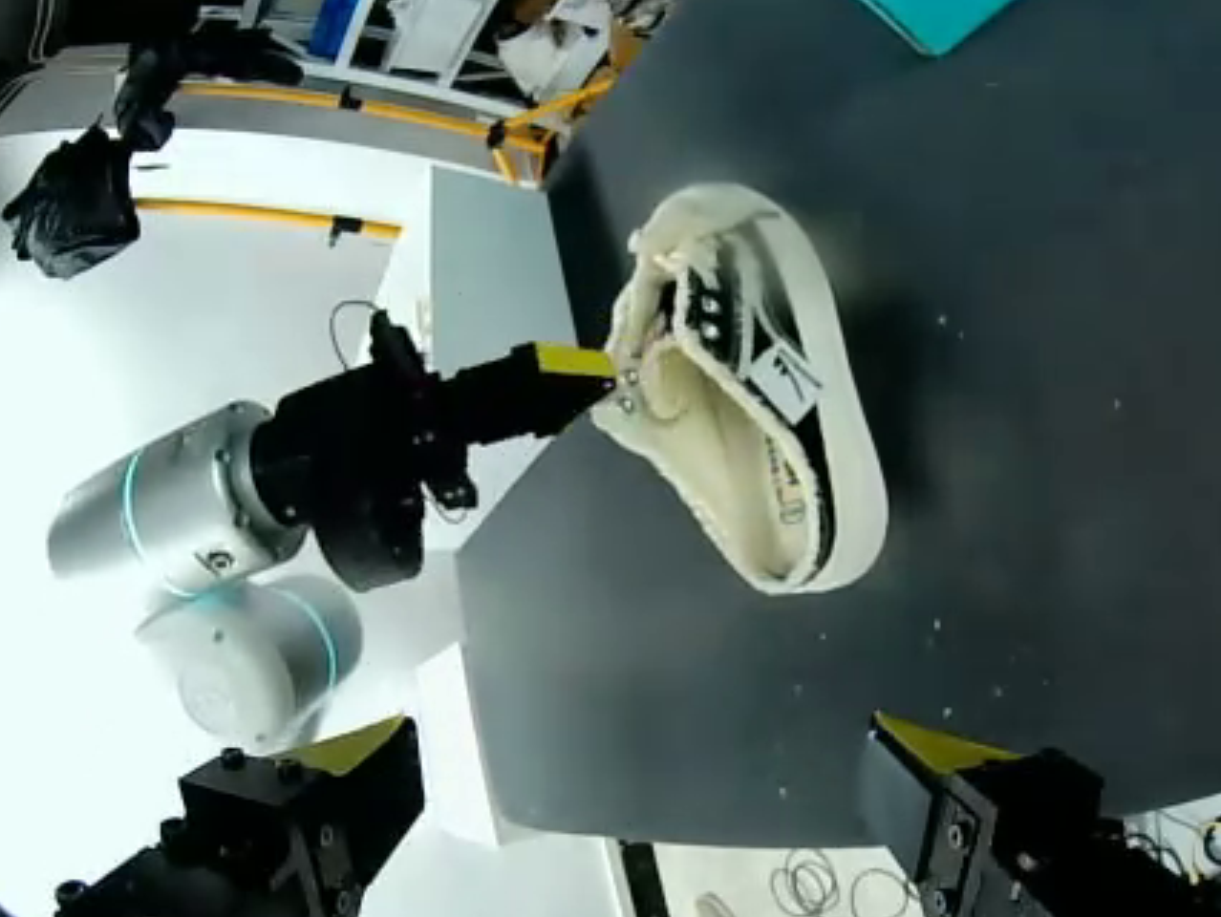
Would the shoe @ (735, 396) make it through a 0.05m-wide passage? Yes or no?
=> No
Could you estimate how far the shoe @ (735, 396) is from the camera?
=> Approx. 25.8cm
